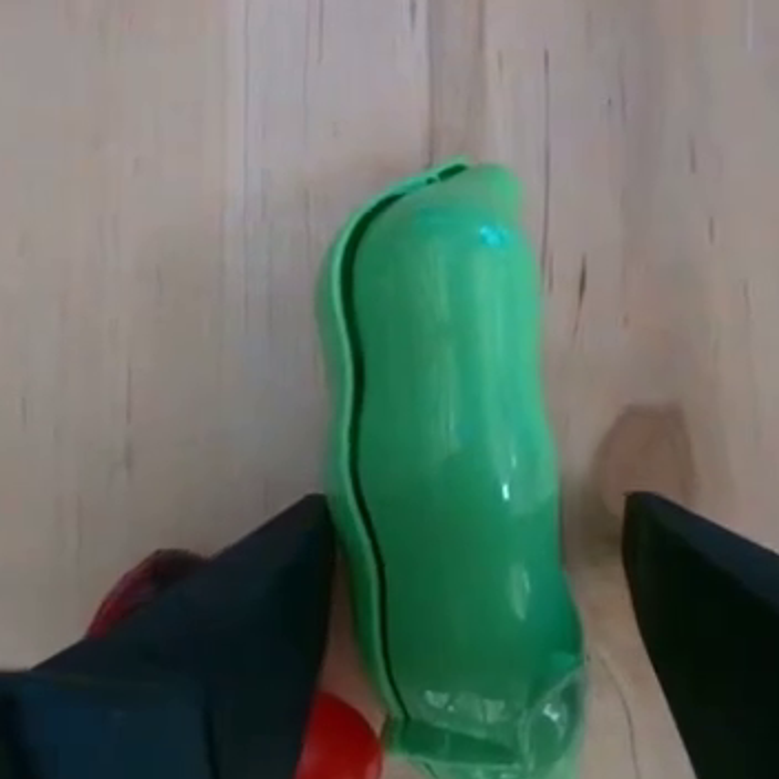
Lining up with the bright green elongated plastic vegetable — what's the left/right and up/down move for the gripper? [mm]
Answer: left: 8 mm, up: 17 mm
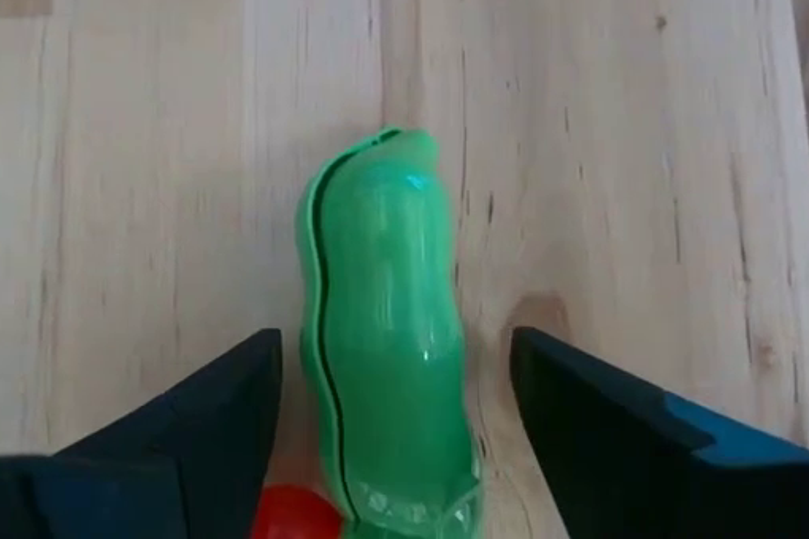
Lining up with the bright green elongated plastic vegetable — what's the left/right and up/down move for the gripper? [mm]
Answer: left: 6 mm, up: 14 mm
